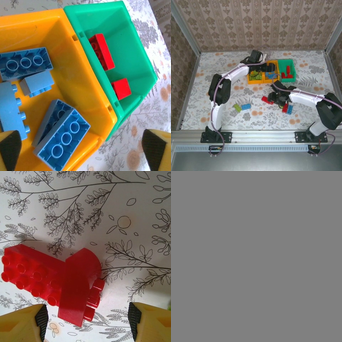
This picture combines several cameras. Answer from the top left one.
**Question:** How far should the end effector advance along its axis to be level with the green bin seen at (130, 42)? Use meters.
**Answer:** About 0.163 meters, forward only.

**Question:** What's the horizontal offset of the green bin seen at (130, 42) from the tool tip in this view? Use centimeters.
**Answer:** That's 8.3 centimeters to the right.

